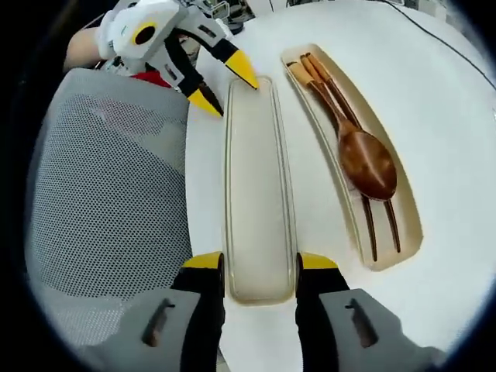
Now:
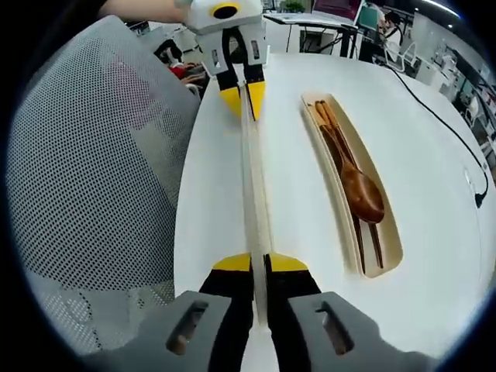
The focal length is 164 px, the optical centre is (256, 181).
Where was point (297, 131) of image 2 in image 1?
[285, 96]
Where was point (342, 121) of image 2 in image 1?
[333, 71]
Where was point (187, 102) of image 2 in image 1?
[179, 101]
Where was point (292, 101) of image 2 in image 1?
[275, 62]
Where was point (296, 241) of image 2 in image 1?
[294, 225]
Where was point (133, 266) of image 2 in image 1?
[161, 265]
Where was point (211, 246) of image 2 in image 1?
[217, 238]
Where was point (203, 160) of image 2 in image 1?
[199, 156]
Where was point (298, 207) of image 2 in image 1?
[293, 186]
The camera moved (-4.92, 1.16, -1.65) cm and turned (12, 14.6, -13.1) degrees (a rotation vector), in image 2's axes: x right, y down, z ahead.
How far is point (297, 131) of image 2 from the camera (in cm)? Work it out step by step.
Match in image 1: (285, 96)
Lens distortion: too large to triangulate
Depth ≈ 20.1 cm
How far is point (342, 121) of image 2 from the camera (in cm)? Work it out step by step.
Match in image 1: (333, 71)
Lens distortion: too large to triangulate
Depth ≈ 18.6 cm
